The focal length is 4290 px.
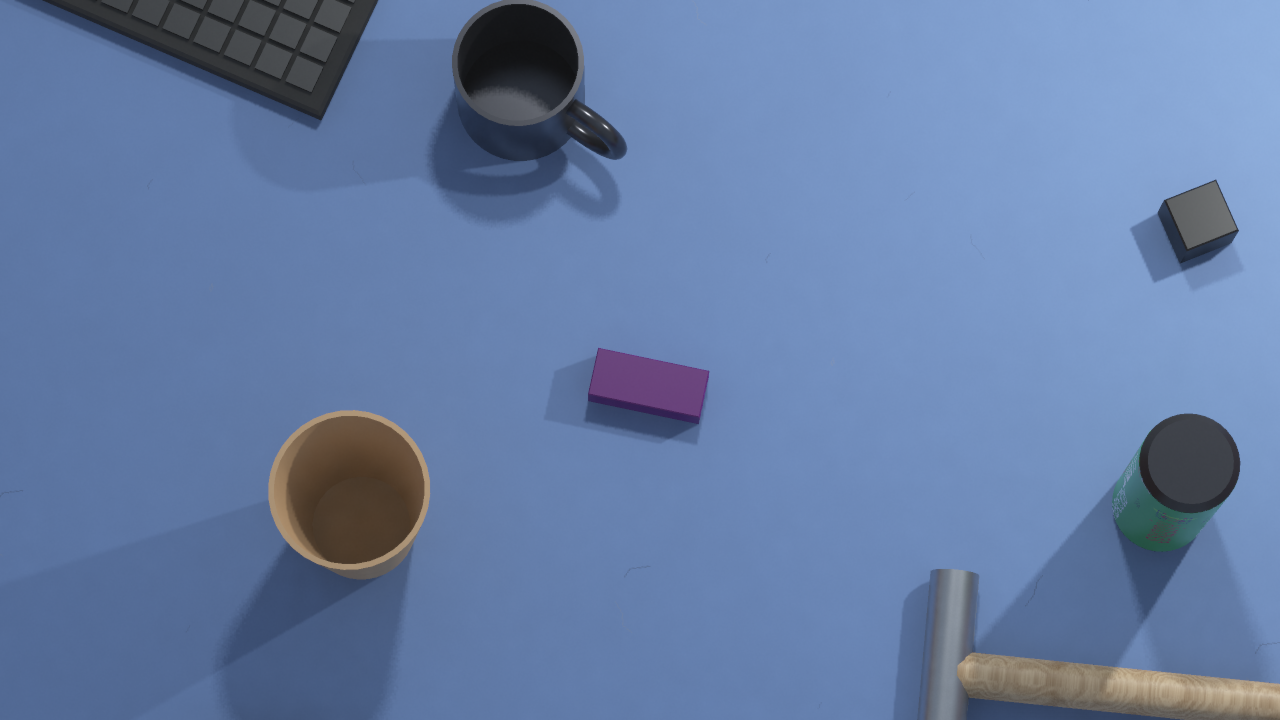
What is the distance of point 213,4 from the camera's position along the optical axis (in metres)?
2.412

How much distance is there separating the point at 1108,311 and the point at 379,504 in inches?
16.55

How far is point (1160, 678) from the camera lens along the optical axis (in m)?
2.330

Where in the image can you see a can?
(1175, 482)

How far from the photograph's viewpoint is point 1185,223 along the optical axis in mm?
2374

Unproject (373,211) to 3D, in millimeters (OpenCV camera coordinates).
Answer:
(-149, -83, 2405)

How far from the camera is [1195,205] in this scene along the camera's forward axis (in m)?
2.376

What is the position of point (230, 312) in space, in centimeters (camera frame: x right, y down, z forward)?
(-22.9, -2.7, 239.3)

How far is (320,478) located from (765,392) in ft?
0.828

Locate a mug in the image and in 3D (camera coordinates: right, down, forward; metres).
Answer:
(526, 84), at (-0.064, -0.155, 2.417)

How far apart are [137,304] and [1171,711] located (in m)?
0.614

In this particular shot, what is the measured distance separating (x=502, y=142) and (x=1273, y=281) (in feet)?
1.438

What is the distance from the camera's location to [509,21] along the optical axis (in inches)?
93.82

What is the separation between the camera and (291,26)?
2.410 metres

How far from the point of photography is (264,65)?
2405 millimetres

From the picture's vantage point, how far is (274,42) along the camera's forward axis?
2.411 m
